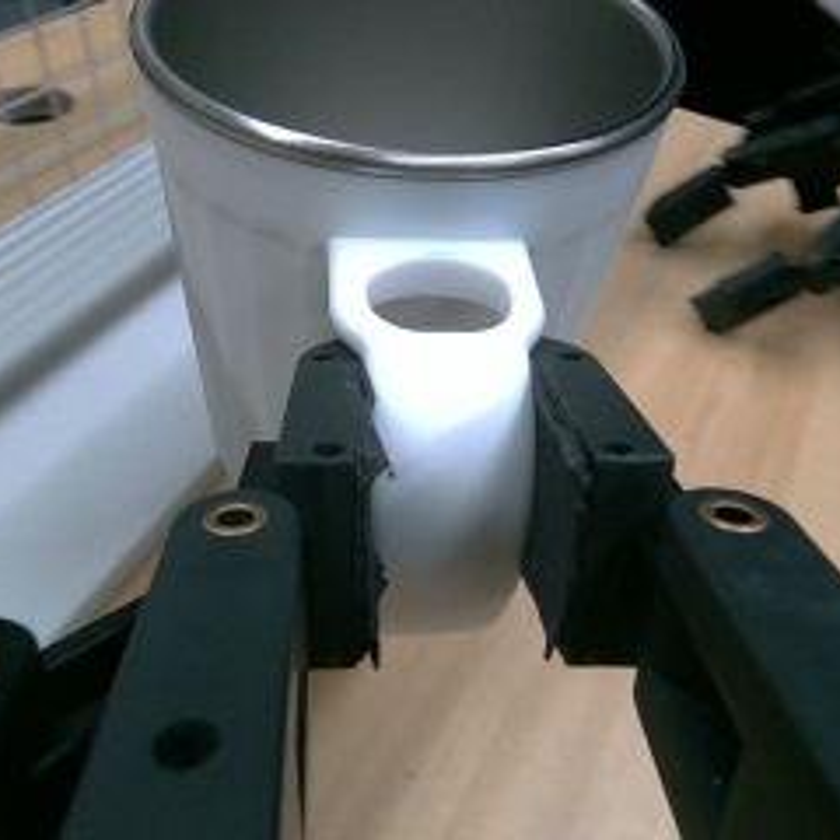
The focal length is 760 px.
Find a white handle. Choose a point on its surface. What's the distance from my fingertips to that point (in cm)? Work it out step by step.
Where the fingertips would meet: pixel (422, 387), depth ≈ 10.8 cm
White handle: pixel (435, 306), depth ≈ 11.5 cm
Forward = object depth − fingertip depth = 11.5 − 10.8 = 0.7 cm
Right of the fingertips ≈ 0.2 cm
Down from the fingertips ≈ -1.3 cm
Total distance = √(forward² + right² + down²) = √(0.7² + 0.2² + (-1.3)²) = 1.5 cm
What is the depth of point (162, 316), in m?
0.289
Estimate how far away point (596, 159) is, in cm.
10.4
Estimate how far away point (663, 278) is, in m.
0.361
